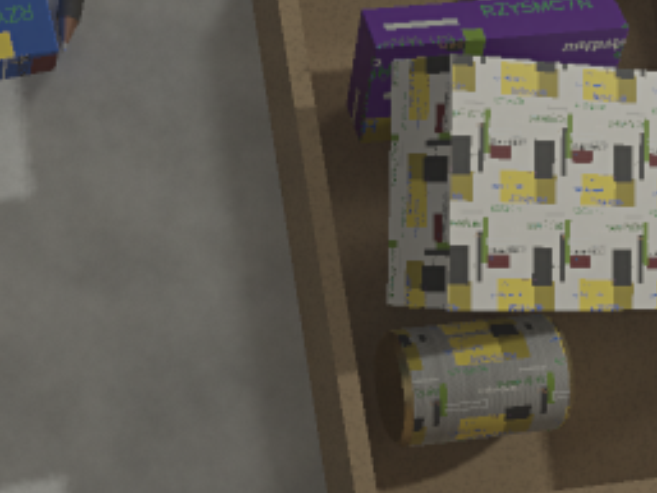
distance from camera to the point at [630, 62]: 128.2 centimetres
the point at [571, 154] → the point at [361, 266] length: 16.8 centimetres
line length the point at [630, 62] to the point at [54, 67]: 40.4 centimetres
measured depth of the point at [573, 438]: 120.6 centimetres
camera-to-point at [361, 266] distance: 120.4 centimetres
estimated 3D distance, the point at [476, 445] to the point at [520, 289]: 14.1 centimetres
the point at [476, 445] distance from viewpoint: 119.1 centimetres
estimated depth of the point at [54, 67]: 118.9 centimetres
